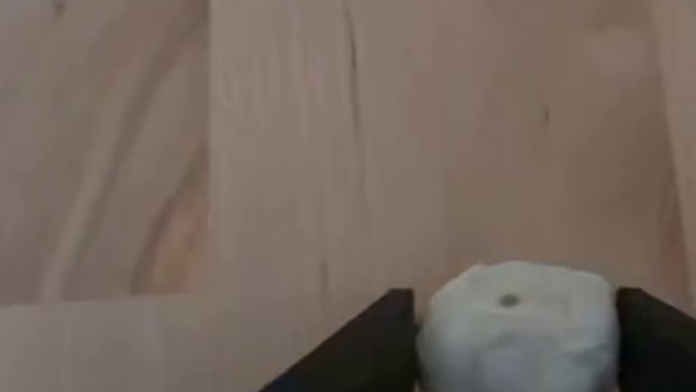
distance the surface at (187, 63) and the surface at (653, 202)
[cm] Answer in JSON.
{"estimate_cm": 9.7}
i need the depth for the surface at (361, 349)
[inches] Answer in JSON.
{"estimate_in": 3.2}
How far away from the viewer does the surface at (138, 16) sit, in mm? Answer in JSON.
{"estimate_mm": 140}
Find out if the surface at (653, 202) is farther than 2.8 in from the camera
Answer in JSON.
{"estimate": true}
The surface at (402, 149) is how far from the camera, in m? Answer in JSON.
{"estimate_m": 0.126}
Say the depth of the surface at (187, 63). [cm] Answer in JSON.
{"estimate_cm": 13.6}
